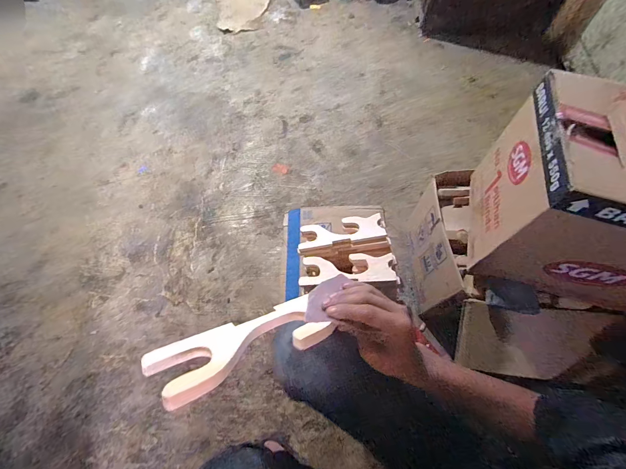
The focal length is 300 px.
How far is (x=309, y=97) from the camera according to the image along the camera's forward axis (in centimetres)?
120.8

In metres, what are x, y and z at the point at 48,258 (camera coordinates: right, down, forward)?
(-0.838, 0.075, 0.937)

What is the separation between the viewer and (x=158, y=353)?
27.9cm

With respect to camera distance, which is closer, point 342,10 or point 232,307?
point 232,307

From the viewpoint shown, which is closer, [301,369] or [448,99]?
[301,369]

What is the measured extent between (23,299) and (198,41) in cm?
127.4

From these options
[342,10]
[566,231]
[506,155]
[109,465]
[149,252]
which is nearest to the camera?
[566,231]

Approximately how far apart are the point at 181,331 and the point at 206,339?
588 millimetres

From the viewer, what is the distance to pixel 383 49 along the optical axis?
1324 millimetres

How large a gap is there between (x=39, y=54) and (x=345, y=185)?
158.7 centimetres

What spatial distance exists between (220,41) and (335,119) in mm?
752

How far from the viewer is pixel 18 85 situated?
1.267 meters

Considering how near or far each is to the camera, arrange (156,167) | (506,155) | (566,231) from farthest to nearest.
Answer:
(156,167) > (506,155) > (566,231)

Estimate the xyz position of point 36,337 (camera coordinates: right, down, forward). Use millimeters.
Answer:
(-759, 283, 812)

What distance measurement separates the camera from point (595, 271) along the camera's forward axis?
1.472 feet

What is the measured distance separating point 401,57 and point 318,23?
0.474 metres

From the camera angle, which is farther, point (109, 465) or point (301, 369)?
point (109, 465)

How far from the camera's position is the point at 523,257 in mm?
532

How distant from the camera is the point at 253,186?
102.1 centimetres

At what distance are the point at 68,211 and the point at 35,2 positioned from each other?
1517mm

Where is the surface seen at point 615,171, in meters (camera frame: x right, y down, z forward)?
(0.372, -0.078, 0.364)

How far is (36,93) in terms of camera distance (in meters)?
1.247

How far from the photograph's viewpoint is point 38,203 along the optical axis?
1039mm
